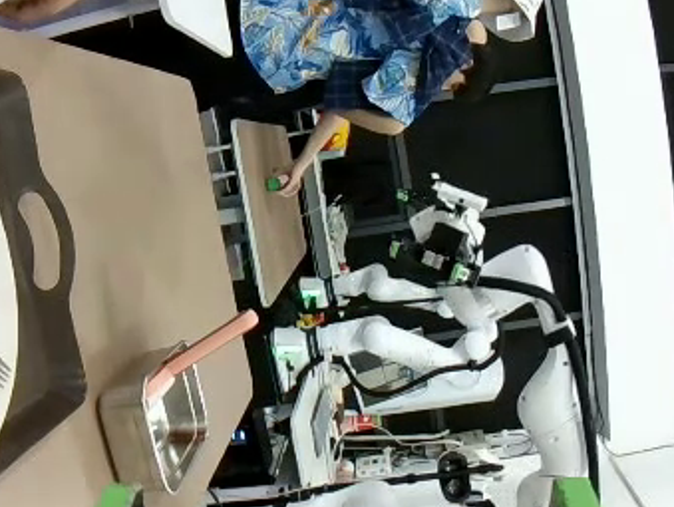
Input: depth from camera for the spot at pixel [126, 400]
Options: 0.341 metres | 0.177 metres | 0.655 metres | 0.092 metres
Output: 0.655 metres
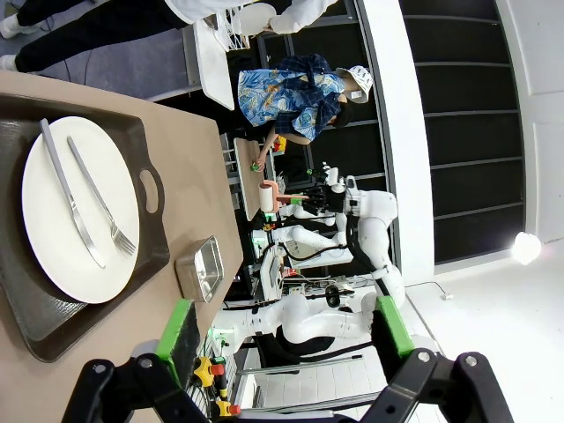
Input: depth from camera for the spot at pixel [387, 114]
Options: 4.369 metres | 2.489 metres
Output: 4.369 metres
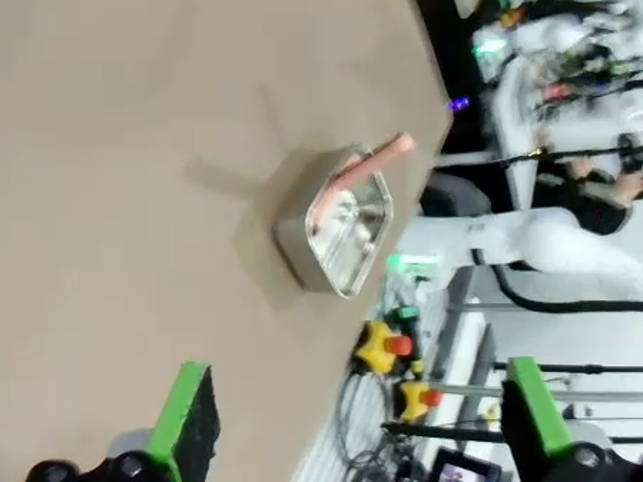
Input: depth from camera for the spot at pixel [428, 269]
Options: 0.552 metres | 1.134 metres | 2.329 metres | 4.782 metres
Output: 1.134 metres
